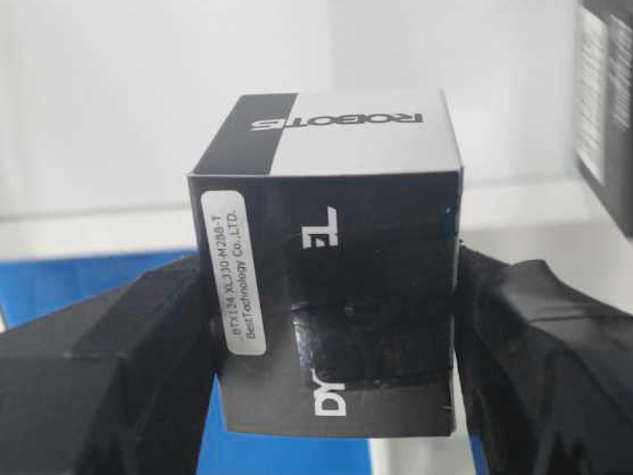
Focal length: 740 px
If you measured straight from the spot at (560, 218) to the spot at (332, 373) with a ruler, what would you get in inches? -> 5.3 inches
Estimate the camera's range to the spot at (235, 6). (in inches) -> 8.9 inches
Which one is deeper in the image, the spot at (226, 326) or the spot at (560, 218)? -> the spot at (560, 218)
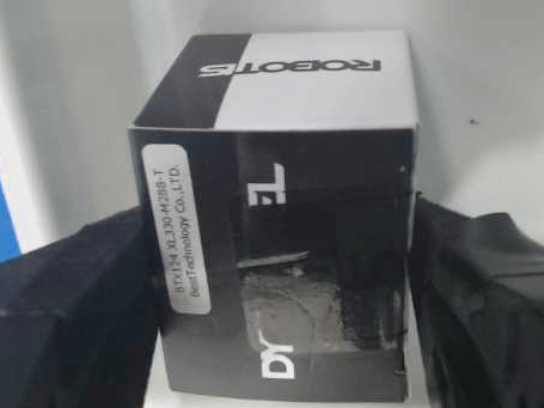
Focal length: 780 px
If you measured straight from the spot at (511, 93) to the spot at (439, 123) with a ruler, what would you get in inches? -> 0.6 inches
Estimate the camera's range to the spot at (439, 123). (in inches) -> 6.8 inches
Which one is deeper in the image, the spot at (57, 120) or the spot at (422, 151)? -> the spot at (422, 151)
